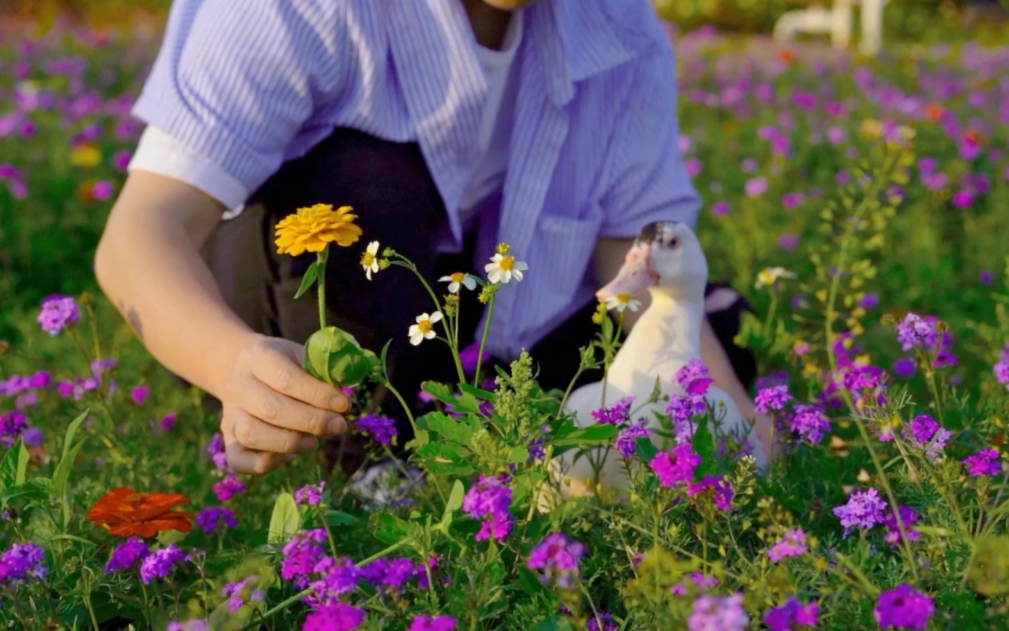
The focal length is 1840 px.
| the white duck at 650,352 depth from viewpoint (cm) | 196 |
